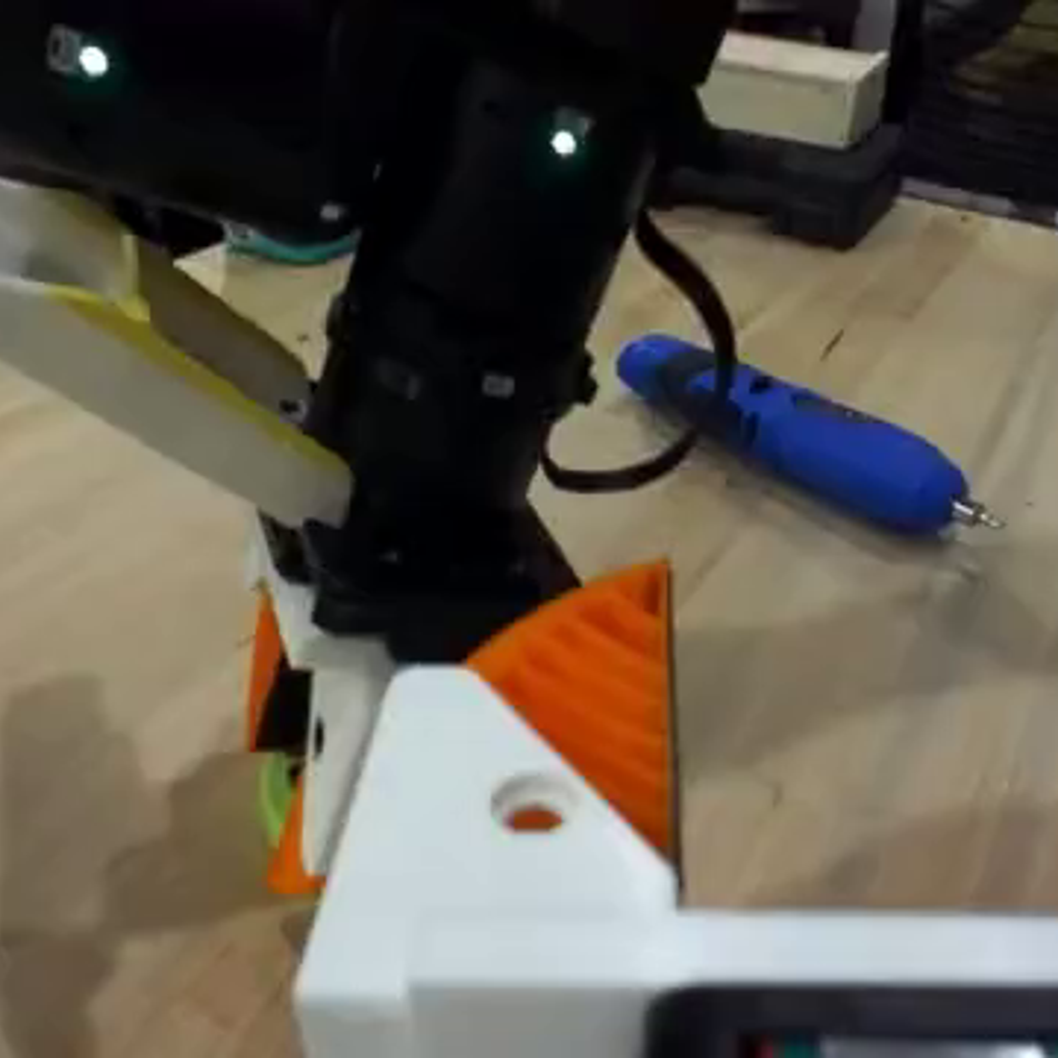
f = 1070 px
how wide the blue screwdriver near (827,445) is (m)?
0.043 metres

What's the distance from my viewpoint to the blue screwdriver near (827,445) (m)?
0.506 metres

